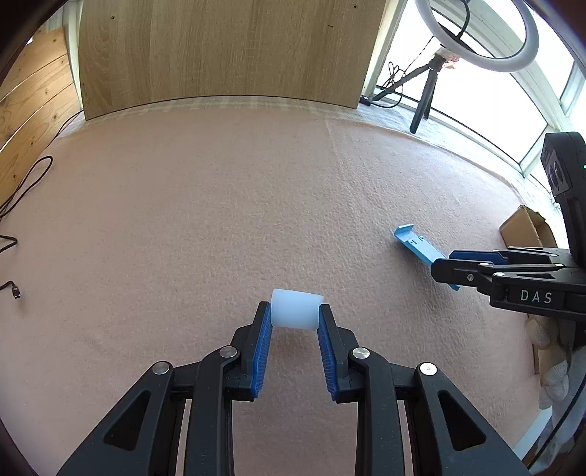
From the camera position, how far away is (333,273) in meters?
0.16

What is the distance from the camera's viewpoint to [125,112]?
0.827 feet

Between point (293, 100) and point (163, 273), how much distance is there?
0.33 metres

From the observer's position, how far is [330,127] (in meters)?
0.28

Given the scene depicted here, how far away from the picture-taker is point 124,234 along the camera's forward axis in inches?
5.85

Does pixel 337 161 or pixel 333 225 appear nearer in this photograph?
pixel 333 225

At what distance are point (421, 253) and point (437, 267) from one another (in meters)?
0.02

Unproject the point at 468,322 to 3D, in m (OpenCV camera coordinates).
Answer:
(0.168, 0.073, 0.158)

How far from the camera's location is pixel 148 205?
0.548ft

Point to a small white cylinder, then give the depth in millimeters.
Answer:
(295, 311), 116 millimeters

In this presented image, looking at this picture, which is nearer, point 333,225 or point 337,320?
point 337,320

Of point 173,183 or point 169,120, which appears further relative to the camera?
point 169,120

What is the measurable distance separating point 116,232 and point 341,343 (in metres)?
0.19

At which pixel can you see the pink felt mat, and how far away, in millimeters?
(219,204), 180 millimeters

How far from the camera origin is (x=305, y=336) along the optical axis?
13.6 cm

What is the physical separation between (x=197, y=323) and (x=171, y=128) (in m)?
0.25

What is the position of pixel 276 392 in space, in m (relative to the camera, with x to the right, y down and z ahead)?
(-0.010, 0.087, 0.114)

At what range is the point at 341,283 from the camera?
0.526 ft

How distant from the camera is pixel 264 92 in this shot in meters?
0.31
